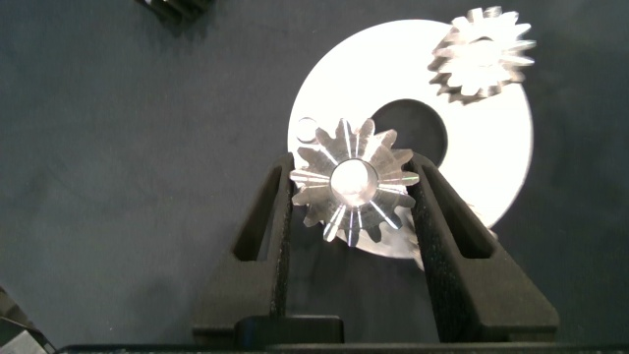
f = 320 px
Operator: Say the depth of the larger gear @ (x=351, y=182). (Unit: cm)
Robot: Approx. 10.0 cm.
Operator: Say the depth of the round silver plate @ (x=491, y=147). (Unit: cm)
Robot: Approx. 18.0 cm.
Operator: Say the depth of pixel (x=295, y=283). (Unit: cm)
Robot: Approx. 21.2 cm.
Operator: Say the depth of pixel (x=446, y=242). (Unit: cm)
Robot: Approx. 8.0 cm.
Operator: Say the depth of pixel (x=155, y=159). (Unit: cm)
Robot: Approx. 21.6 cm.
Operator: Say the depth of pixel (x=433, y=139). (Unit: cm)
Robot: Approx. 18.9 cm.
